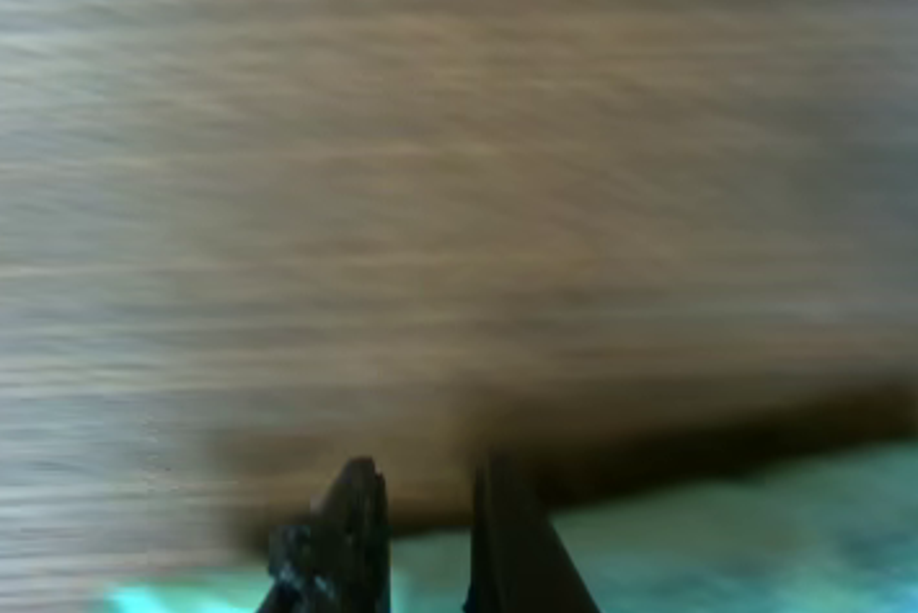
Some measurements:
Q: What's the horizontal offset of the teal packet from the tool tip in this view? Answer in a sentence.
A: The side-to-side move that centers the gripper on the teal packet is 0.061 m right.
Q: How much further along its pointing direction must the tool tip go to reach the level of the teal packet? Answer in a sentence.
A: In the gripper's forward direction, the gap from the tips to the teal packet measures 0.017 m.
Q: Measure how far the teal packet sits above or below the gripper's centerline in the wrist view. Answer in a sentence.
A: Aligning the fingers with the teal packet, as seen in the wrist camera, takes a vertical move of 0.030 m down.
